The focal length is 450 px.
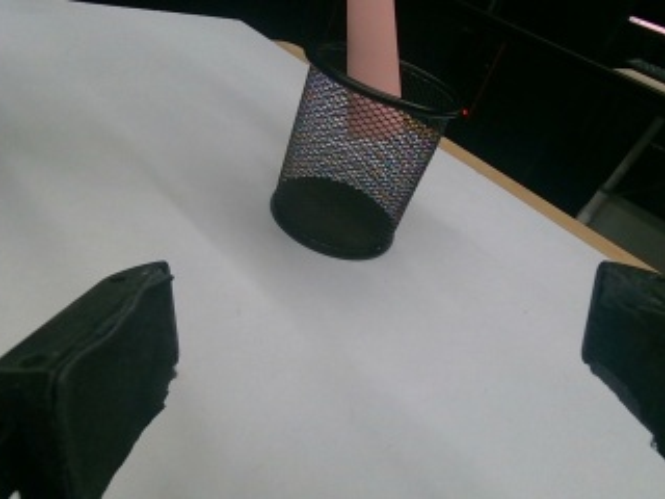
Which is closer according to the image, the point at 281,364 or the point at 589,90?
the point at 281,364

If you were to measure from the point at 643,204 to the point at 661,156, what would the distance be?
6.28 inches

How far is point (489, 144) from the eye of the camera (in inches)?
70.95

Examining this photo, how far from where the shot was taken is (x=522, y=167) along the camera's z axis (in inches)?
66.83

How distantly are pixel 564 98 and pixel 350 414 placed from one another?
1.698m

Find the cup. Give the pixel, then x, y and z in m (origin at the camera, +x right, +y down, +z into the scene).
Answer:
(354,173), at (0.012, -0.039, 0.236)

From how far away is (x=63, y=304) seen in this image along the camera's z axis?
0.182 meters

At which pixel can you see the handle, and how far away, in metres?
(370, 40), 0.237 metres

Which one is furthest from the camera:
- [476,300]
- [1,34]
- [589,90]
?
[589,90]

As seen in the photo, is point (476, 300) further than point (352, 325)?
Yes

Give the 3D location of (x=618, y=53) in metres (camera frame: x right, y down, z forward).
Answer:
(0.867, -0.596, 1.341)

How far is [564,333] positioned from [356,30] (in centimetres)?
21.7

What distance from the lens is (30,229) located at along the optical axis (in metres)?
0.210

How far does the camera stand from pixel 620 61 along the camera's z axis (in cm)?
134.8

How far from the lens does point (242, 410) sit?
17.2cm

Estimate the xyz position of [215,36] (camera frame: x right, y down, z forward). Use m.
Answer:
(-0.137, -0.249, 0.529)

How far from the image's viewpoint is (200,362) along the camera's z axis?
183 millimetres

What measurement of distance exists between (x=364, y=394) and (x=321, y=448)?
34 millimetres

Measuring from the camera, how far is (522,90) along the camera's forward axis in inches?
66.29
